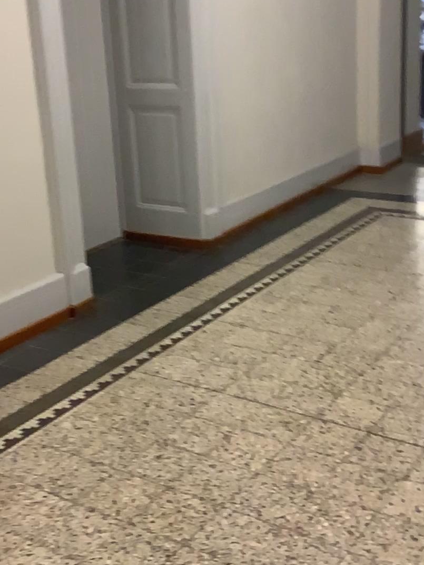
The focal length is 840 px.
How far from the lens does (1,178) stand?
368 centimetres

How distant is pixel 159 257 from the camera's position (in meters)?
4.86

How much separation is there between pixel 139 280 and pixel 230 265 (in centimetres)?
51

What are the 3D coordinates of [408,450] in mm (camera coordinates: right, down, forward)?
(633, 540, 2763)

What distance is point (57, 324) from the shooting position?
397cm

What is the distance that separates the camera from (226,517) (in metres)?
2.49

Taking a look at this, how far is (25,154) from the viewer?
379cm

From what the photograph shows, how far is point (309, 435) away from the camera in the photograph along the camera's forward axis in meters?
2.89

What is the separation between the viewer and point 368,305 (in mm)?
3977

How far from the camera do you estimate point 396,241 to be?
4.84m

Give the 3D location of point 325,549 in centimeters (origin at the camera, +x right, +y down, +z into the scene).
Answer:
(31, 72, 233)

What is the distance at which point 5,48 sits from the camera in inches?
141

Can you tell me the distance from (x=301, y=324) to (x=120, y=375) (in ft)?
2.91

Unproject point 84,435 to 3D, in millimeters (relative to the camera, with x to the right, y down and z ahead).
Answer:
(-443, 528, 2970)
